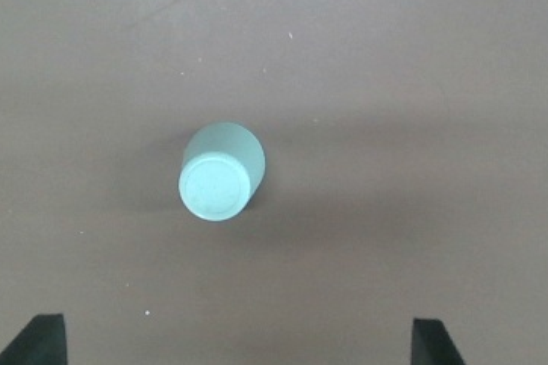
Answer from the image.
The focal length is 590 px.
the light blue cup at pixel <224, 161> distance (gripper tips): 29.3 centimeters
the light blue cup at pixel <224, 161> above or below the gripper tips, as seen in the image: above
